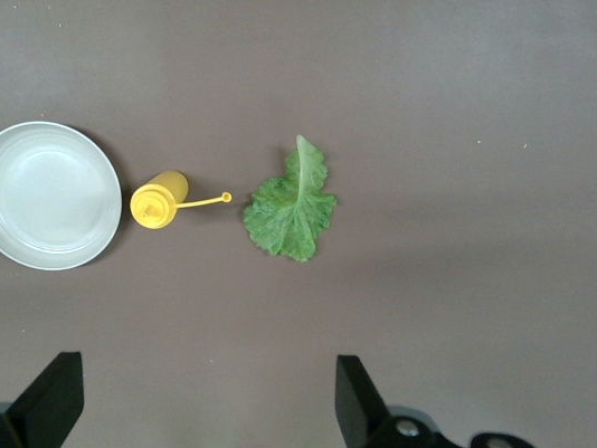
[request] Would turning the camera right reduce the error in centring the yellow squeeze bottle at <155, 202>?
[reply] No.
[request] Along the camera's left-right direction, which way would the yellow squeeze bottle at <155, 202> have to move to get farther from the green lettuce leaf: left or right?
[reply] Left.
